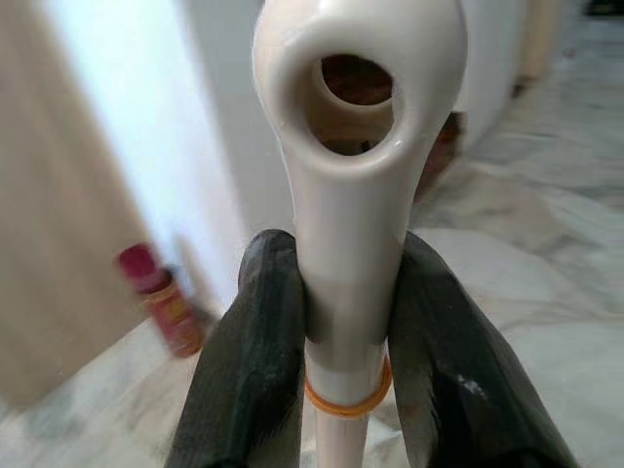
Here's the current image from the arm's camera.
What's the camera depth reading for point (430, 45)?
approx. 7.3 cm
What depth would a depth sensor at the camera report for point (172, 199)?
approx. 86.9 cm
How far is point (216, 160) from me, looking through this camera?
approx. 71.2 cm
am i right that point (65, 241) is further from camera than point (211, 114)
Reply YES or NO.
YES
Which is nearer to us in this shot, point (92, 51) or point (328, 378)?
point (328, 378)
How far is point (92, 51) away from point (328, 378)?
approx. 90.3 cm
